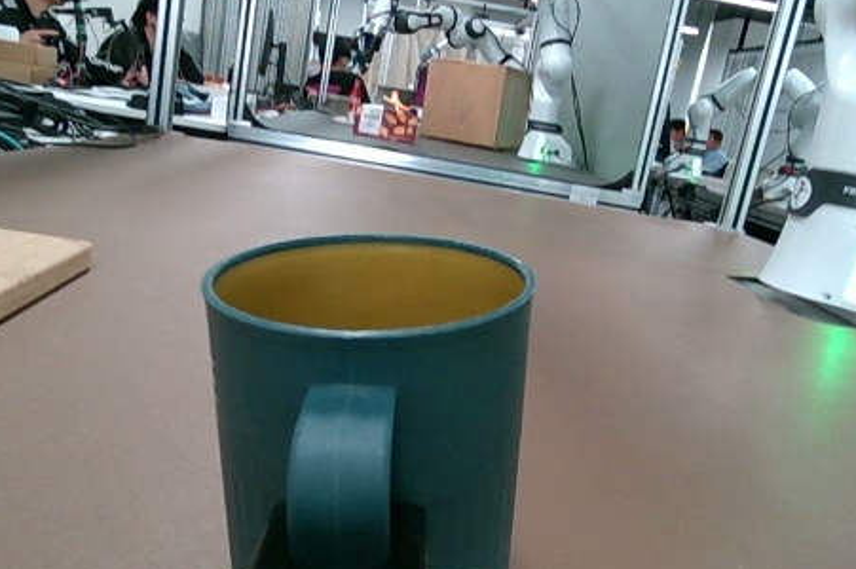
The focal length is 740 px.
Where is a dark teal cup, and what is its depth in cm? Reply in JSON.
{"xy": [369, 355], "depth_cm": 13.5}
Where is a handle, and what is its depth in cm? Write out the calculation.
Pixel: (338, 480)
Opposite edges: (291, 549), (388, 552)
Apparent span = √((388 - 291)² + (552 - 549)²) = 97 px
True span ≈ 1.6 cm
Distance = focal length × true span / apparent span = 740 × 1.6 / 97 = 12.2 cm
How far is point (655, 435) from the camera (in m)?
0.376
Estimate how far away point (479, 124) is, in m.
2.741
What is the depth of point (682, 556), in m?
0.268
